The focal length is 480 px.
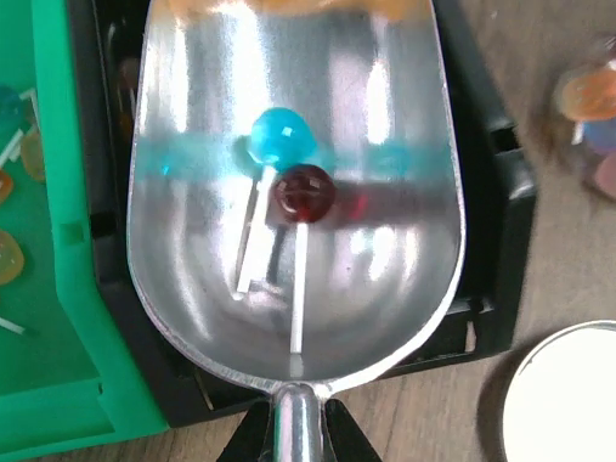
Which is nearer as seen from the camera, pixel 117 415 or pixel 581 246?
pixel 117 415

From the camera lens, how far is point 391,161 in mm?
148

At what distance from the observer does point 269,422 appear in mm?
77

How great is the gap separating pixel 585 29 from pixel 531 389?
0.18 metres

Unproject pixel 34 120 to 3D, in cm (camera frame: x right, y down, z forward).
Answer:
(-12.6, -5.1, 21.8)

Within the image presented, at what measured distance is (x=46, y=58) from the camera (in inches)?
5.69

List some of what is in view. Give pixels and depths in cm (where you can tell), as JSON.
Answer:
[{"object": "black bin", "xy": [497, 204], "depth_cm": 13.4}, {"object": "blue candy", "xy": [281, 135]}, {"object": "metal scoop", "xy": [290, 179]}]

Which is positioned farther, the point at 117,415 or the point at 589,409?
the point at 589,409

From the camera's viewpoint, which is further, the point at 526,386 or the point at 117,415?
the point at 526,386

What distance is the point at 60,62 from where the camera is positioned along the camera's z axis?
0.14 m

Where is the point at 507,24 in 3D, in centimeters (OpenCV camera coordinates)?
(9.8, -10.1, 24.1)

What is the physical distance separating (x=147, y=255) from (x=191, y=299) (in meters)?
0.02

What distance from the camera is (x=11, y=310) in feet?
0.64

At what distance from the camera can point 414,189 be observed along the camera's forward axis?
13.8cm

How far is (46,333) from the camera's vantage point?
0.19 m

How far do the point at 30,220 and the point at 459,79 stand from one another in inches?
7.29

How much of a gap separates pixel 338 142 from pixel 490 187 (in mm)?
49

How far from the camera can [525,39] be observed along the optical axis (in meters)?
0.24
